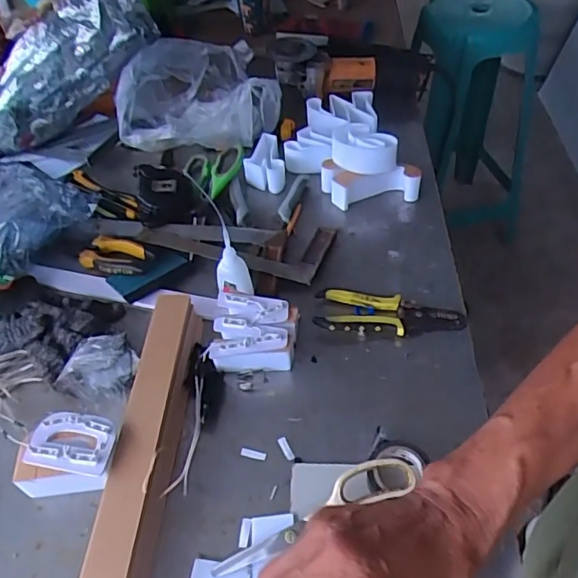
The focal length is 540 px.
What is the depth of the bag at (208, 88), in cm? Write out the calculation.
Edges: (115, 94), (281, 94)
Real span across the view ≈ 26.5 cm
Span in the image = 281 - 115 = 166 px
Depth = focal length * real span / span in the image = 540 * 26.5 / 166 = 86.2 cm
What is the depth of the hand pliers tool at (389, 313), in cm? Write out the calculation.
Edges: (315, 297), (461, 313)
Real span across the view ≈ 17.2 cm
Span in the image = sqrt((461 - 315)^2 + (313 - 297)^2) = 147 px
Depth = focal length * real span / span in the image = 540 * 17.2 / 147 = 63.2 cm
